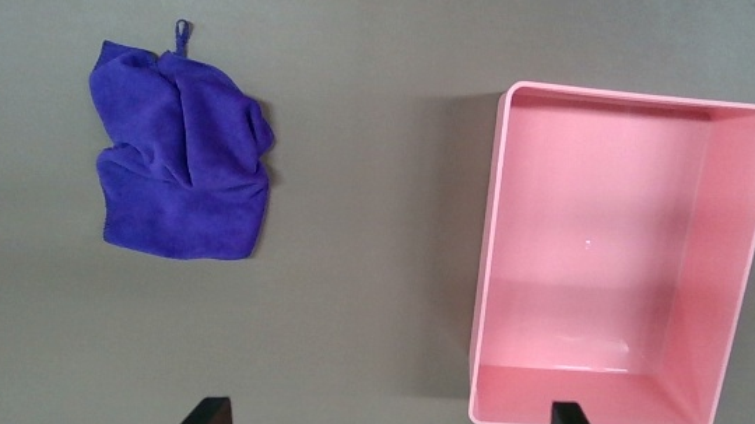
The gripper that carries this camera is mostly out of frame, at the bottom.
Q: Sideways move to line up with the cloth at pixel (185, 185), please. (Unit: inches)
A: left 8.5 inches
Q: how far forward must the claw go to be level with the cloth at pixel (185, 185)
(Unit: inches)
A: approx. 13.8 inches
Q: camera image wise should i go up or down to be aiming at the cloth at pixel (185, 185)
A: up
